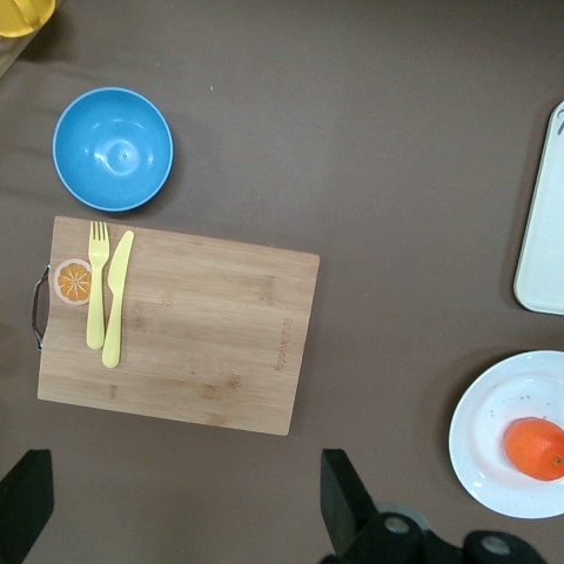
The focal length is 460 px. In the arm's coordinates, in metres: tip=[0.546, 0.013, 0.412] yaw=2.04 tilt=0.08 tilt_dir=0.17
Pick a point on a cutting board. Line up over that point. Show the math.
Cutting board: at (216, 316)
Where the gripper would land: (215, 283)
Gap right in the picture ≈ 0.000 m
Gap up in the picture ≈ -0.042 m
Picture right, in the arm's axes = (cos(yaw), sin(yaw)) = (cos(2.04), sin(2.04)) = (-0.452, 0.892)
Picture up, in the arm's axes = (-sin(yaw), cos(yaw)) = (-0.892, -0.452)
Move = gap right * picture right + gap up * picture up = 0.000 * (-0.452, 0.892) + (-0.042) * (-0.892, -0.452) = (0.037, 0.019) m
Goal = tip + move = (0.546, 0.013) + (0.037, 0.019) = (0.583, 0.032) m
Length of the move = sqrt(0.037^2 + 0.019^2) = 0.042 m
Lined up already (within 0.02 m)? 0.042 >= 0.02, so no
